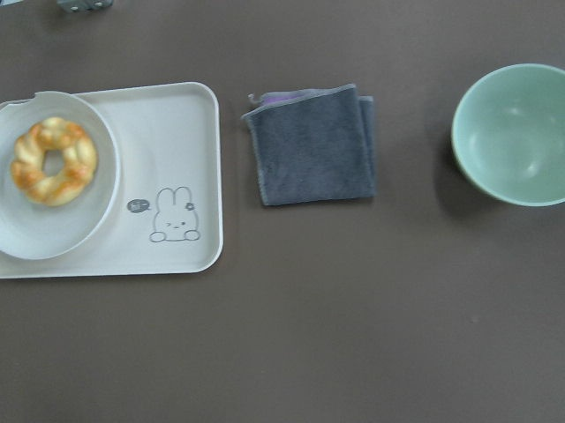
The folded grey cloth near column 312, row 144 width?
=> 131 millimeters, roughly.
How far are the green bowl near column 512, row 132 and the folded grey cloth near column 312, row 144 from each other?
=> It comes to 203 millimeters.
